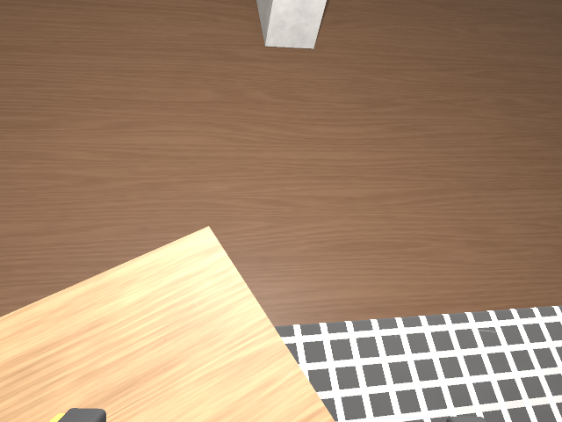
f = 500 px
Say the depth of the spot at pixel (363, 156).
The spot at pixel (363, 156) sits about 1.39 metres away.
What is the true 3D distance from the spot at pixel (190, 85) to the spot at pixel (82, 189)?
Roughly 0.45 metres.
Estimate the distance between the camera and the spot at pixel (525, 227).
1.35 metres or so.
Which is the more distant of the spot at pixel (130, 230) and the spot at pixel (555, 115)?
That's the spot at pixel (555, 115).
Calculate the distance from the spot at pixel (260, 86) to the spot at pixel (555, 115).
Just about 0.97 metres.
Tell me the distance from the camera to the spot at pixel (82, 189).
1.18 metres.
